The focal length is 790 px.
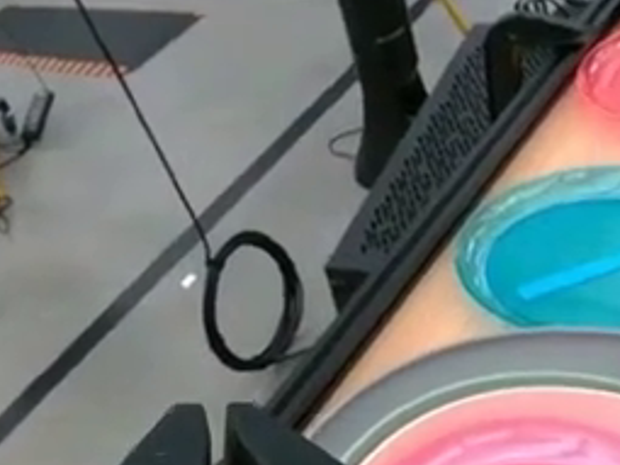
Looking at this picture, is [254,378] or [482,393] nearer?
[482,393]

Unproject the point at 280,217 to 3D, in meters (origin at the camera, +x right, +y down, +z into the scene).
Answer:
(-0.085, -0.036, 2.097)

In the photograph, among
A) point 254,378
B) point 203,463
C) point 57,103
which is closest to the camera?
point 203,463

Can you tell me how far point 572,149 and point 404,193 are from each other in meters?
0.491

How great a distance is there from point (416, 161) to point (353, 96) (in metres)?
1.373

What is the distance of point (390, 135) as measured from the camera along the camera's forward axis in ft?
6.565

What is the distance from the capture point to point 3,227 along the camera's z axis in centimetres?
238.2

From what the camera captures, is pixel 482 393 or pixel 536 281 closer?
pixel 482 393

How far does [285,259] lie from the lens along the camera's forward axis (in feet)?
5.488

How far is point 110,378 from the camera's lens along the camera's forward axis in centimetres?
176.4

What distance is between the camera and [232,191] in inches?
88.20

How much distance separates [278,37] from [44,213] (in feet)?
3.520

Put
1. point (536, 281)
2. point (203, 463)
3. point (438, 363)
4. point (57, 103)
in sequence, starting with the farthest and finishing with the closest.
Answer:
point (57, 103)
point (536, 281)
point (438, 363)
point (203, 463)

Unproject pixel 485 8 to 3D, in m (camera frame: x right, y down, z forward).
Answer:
(0.519, -0.688, 2.701)

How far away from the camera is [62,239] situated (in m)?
2.255

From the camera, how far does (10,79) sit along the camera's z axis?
10.695 feet

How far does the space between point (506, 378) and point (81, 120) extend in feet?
8.576

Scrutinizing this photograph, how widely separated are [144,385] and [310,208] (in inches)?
25.75

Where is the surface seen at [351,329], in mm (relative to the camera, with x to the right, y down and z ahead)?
(23, 60, 492)

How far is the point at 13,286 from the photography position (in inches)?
84.01

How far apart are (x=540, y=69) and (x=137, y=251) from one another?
159.7 cm

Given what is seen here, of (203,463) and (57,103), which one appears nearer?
(203,463)

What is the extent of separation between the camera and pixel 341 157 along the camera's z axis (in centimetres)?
223.8
